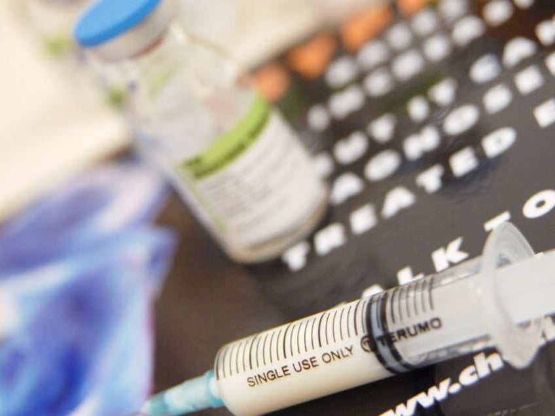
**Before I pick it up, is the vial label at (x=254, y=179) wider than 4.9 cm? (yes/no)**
no

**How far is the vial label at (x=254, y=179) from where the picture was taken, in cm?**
I'd say 24.2 cm.

